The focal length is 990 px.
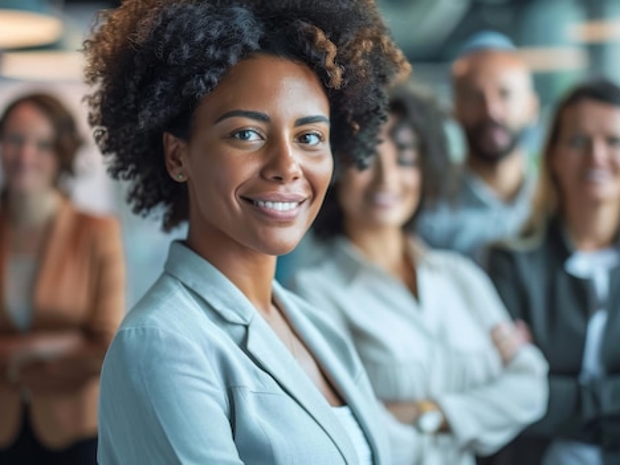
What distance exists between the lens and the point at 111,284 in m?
3.20

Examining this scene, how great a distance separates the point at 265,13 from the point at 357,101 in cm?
24

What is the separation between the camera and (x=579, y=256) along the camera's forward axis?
3.02 meters

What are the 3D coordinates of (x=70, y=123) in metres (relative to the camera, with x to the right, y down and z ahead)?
(-0.80, -0.36, 3.33)

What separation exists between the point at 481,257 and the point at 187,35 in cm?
188

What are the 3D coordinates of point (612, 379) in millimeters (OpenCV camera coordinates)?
(864, 420, 2797)

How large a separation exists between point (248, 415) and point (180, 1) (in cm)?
63

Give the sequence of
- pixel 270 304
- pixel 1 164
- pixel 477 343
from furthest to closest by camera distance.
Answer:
pixel 1 164
pixel 477 343
pixel 270 304

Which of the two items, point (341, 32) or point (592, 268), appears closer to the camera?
point (341, 32)

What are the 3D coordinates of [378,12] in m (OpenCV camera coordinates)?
(0.12, -0.37, 1.68)

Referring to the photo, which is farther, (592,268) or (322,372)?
(592,268)

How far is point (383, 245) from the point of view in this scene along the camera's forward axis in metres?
2.84

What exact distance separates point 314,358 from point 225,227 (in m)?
0.31

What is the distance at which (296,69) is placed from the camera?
1.51 m

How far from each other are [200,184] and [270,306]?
0.88 ft

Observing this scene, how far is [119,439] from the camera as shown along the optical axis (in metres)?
1.33

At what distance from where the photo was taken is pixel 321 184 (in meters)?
1.54

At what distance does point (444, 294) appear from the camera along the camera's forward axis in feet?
9.06

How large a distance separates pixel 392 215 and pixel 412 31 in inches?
176

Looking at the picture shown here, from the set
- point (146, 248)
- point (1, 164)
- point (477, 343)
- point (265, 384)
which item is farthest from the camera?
point (146, 248)

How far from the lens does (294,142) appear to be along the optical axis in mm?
1497

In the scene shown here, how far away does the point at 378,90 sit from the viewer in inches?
67.4

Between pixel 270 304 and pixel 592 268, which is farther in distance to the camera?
pixel 592 268
